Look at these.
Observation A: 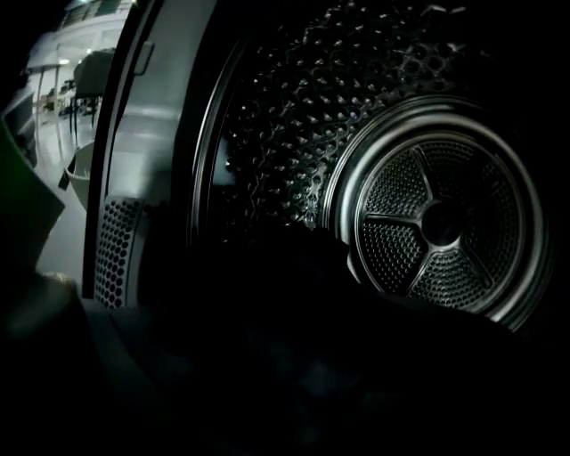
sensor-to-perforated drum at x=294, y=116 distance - 8.4 in
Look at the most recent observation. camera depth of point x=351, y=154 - 11.9 in
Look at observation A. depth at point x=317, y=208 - 14.4 in
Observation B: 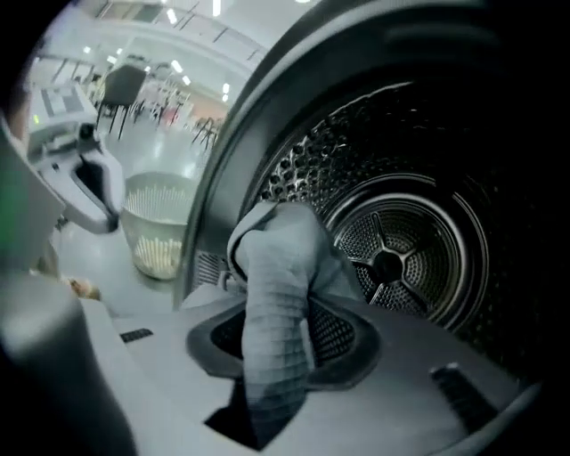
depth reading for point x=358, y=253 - 16.9 in
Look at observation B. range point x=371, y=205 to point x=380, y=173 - 4.5 in
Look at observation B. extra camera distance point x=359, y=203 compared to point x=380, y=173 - 3.1 in
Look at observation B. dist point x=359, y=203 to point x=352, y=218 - 2.5 in
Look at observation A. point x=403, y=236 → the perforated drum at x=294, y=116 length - 13.5 in
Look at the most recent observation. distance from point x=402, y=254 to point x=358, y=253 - 5.6 in
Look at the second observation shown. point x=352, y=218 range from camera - 18.4 in
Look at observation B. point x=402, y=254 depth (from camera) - 12.6 in
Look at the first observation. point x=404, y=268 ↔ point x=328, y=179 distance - 11.5 in
